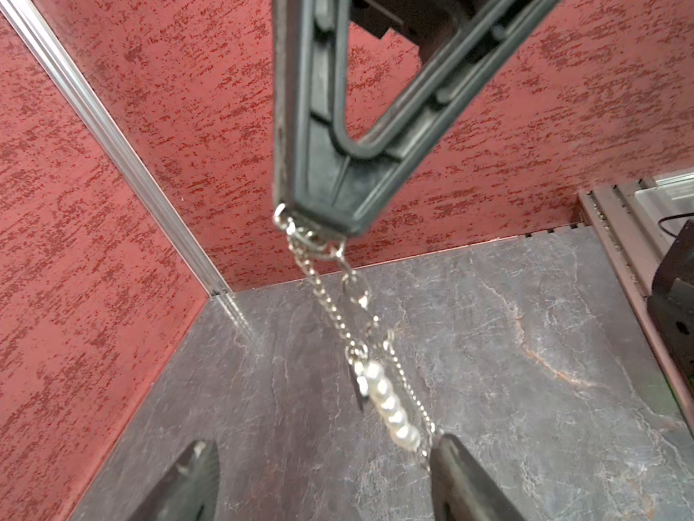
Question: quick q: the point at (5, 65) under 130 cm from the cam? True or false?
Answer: True.

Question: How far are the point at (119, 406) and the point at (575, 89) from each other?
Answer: 83.3 cm.

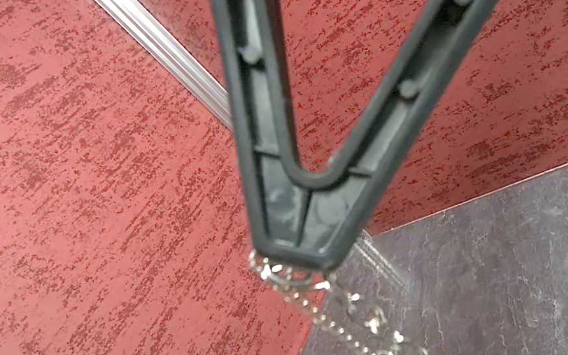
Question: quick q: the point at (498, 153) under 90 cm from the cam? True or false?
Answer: True.

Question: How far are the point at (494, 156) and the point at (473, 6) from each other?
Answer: 65.4 cm.

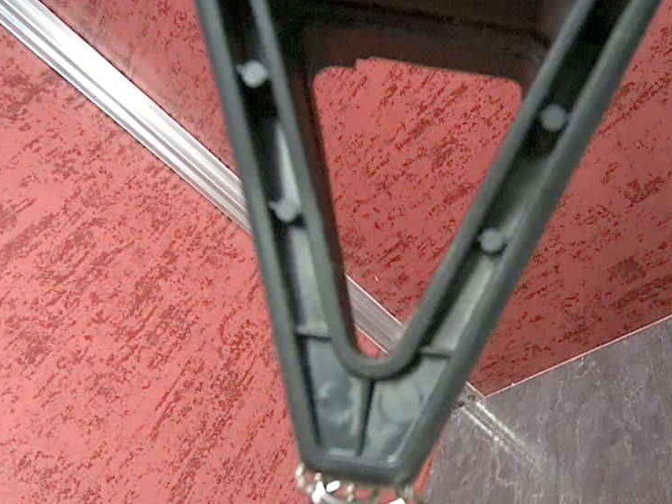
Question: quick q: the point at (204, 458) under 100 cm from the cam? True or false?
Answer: True.

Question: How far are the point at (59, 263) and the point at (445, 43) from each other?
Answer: 68.7 cm.

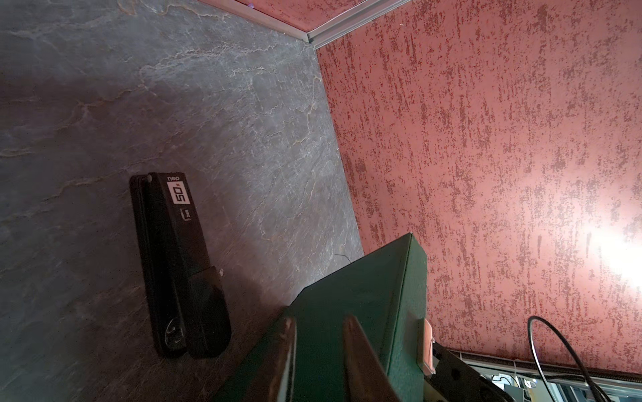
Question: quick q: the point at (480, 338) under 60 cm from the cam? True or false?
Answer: False.

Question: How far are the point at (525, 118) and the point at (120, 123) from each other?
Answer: 70.3 cm.

